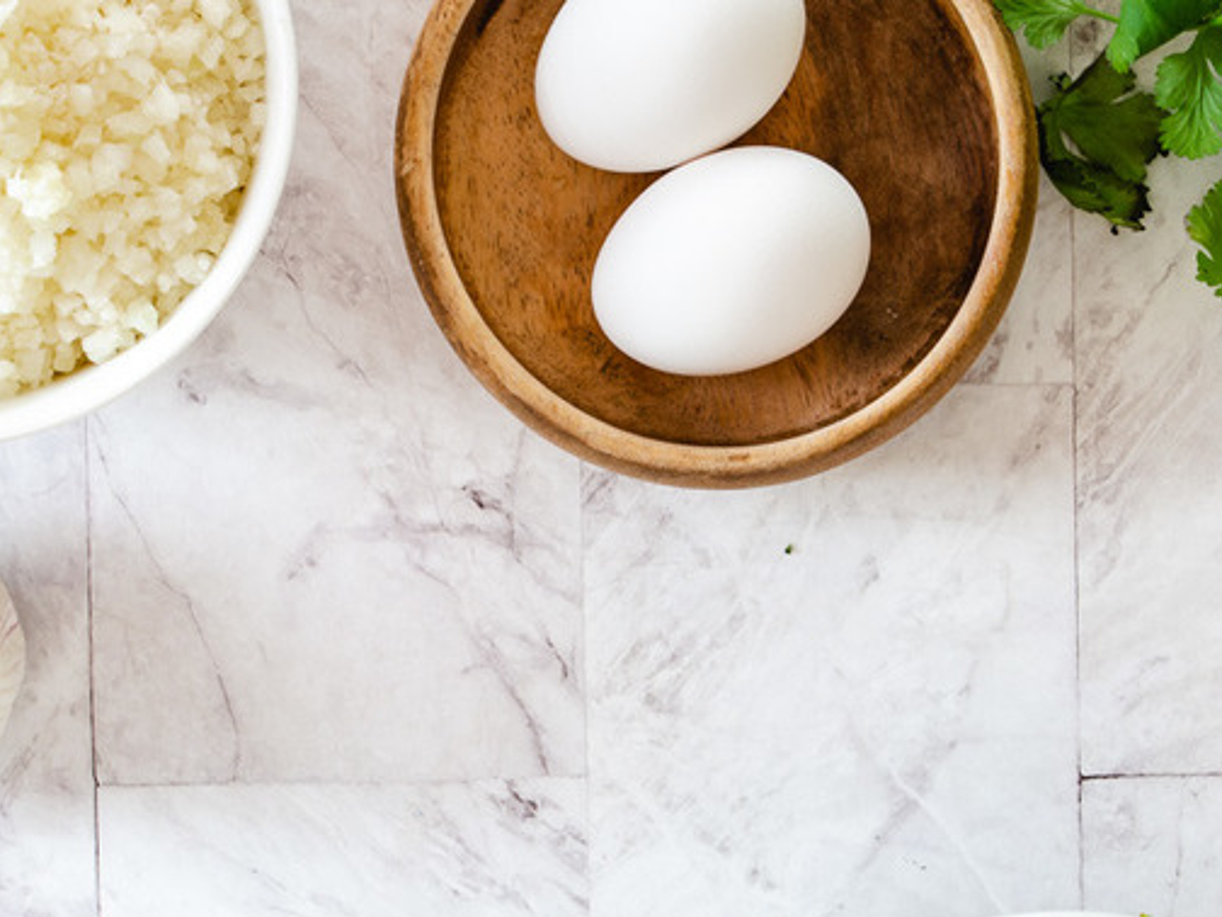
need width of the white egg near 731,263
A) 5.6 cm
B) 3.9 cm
B
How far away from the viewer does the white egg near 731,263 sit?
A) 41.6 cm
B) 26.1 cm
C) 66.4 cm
A
